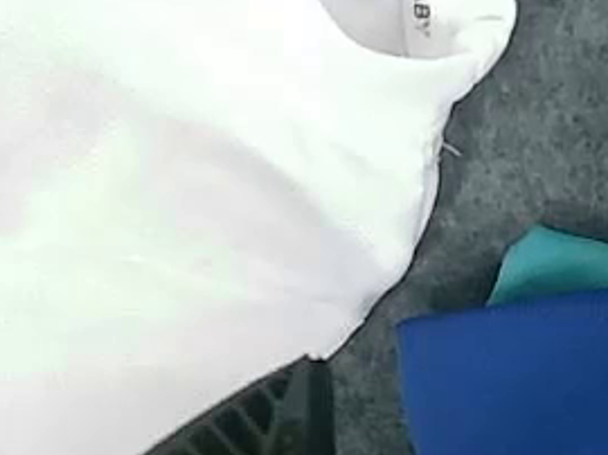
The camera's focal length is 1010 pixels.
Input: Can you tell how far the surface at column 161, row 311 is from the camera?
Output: Approximately 8.9 in
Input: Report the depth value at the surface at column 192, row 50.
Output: Approximately 8.1 in
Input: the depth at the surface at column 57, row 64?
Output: Approximately 8.1 in
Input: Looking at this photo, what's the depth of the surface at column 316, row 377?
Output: Approximately 5.0 in
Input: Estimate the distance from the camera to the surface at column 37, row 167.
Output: Approximately 8.4 in
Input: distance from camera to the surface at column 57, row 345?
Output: Approximately 9.0 in
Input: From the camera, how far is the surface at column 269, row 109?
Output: Approximately 8.2 in
